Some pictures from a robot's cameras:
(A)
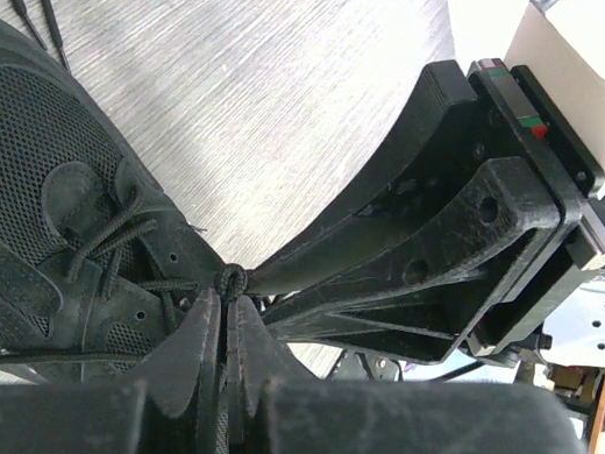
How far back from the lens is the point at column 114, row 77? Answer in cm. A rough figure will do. 26
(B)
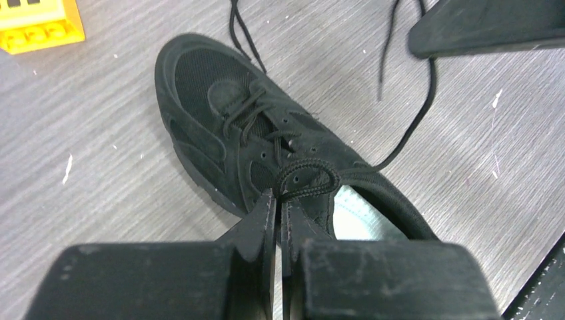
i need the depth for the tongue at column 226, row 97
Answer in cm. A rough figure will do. 21
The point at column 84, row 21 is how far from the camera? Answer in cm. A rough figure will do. 27
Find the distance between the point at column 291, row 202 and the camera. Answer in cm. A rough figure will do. 12
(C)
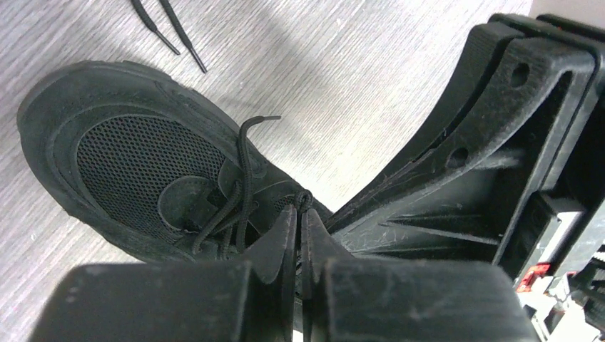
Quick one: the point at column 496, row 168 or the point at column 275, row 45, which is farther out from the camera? point at column 275, row 45
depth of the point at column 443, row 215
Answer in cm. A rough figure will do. 14
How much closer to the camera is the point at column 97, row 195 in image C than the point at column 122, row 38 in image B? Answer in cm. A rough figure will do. 14
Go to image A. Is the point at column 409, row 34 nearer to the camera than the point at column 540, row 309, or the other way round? point at column 540, row 309
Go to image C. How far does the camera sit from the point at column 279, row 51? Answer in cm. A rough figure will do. 22
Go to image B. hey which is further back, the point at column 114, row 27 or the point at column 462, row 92 point at column 462, row 92
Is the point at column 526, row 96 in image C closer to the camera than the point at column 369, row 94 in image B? Yes
